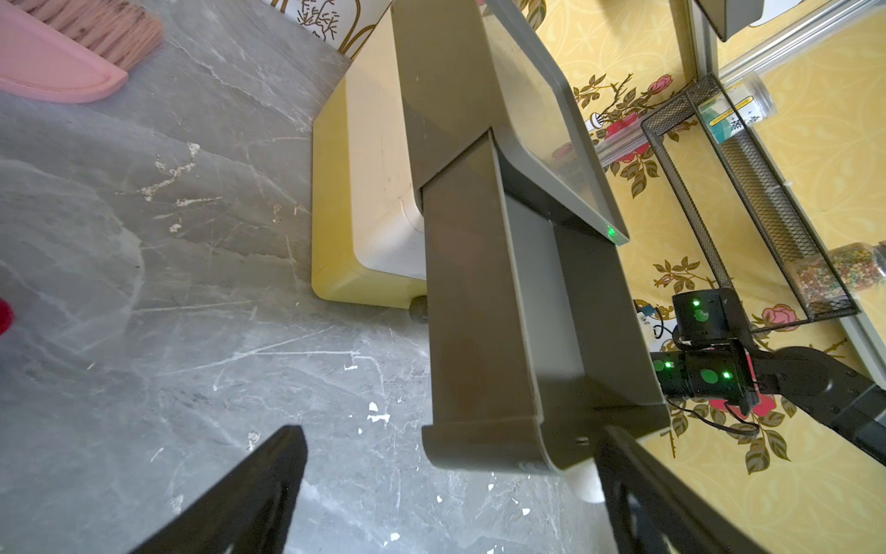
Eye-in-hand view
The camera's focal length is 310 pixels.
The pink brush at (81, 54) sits 32.9 centimetres from the gripper's fingertips.
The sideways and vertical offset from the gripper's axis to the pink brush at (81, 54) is 24.7 centimetres to the left and 11.5 centimetres up.
